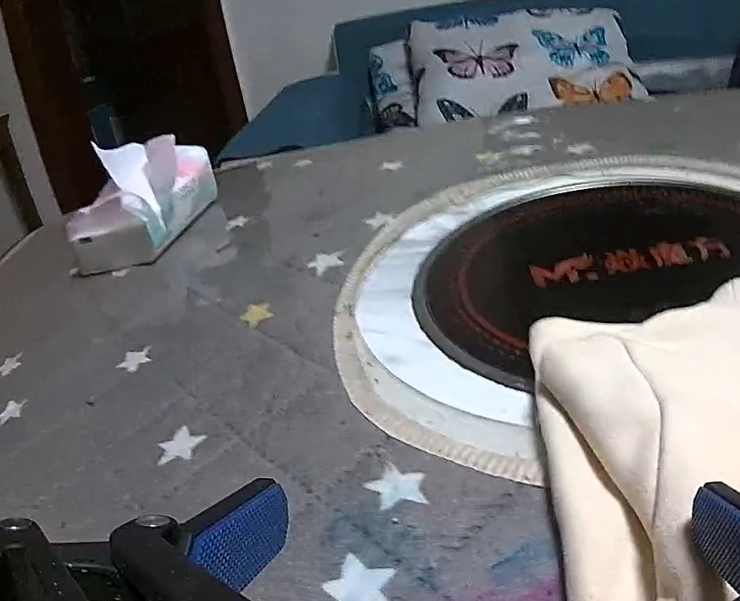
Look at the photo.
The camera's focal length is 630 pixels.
Tell me how far into the scene the spot at [125, 75] sits, measured from the camera. [meters] Digits only.
Answer: 2.666
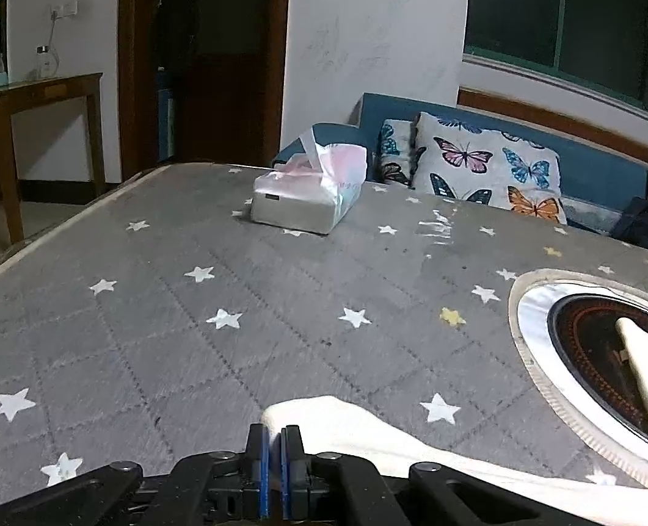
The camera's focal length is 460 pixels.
Tell me how far into the scene the spot at [3, 370] sits, measured from the camera. [meters] Digits only.
Answer: 0.219
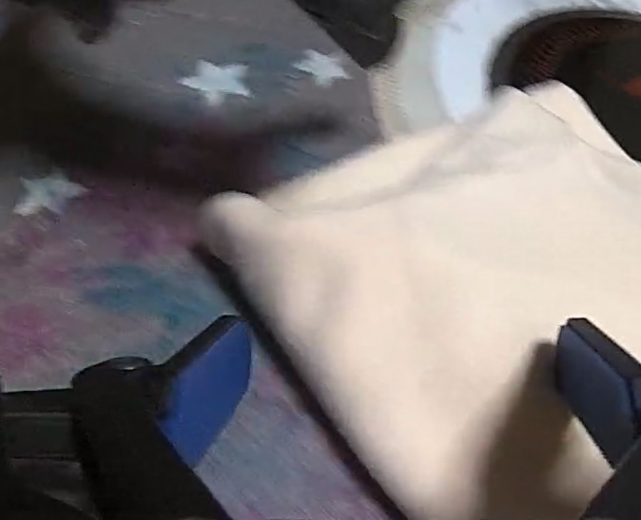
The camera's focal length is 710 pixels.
Tell me how far into the scene the spot at [72, 86] sits, measured from the camera. [meters] Digits only.
Answer: 0.245
